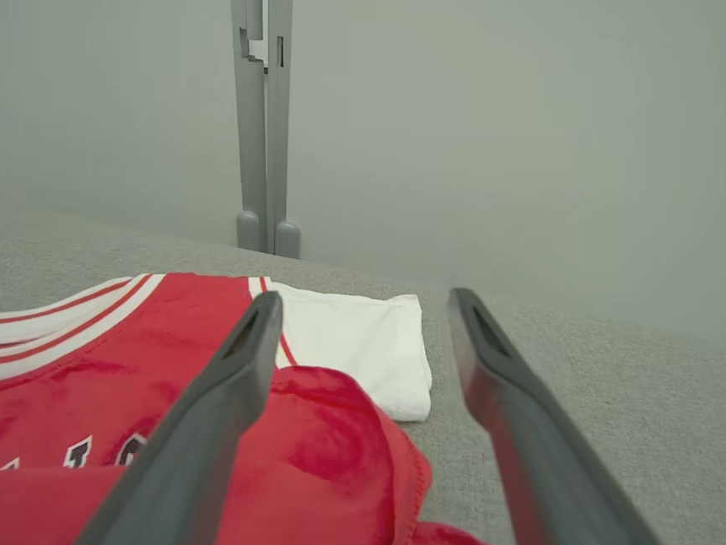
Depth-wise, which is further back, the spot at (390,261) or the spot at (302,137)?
The spot at (390,261).
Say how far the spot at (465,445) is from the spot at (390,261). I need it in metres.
0.464 metres.
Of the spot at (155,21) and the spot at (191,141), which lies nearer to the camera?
The spot at (155,21).
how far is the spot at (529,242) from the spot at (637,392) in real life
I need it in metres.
0.372 metres.
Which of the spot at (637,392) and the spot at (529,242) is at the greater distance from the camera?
The spot at (529,242).
